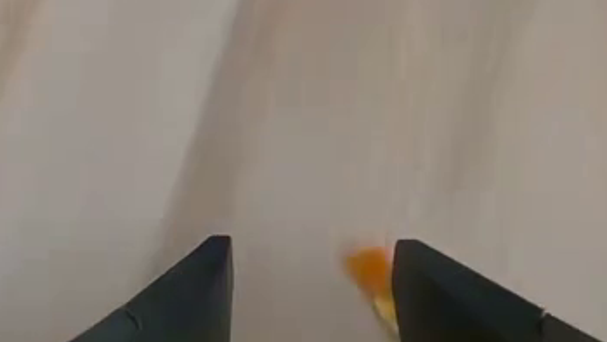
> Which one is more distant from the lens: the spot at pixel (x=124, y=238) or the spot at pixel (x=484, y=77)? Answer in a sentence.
The spot at pixel (x=484, y=77) is the more distant one.
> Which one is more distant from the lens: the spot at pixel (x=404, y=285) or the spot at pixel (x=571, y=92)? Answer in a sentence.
The spot at pixel (x=571, y=92) is the more distant one.
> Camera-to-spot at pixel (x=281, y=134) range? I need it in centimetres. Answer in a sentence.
That's 14.0 cm.
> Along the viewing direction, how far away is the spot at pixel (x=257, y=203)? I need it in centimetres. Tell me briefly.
Depth: 13.5 cm.
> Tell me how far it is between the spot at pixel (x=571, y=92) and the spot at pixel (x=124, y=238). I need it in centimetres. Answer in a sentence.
That's roughly 12.3 cm.
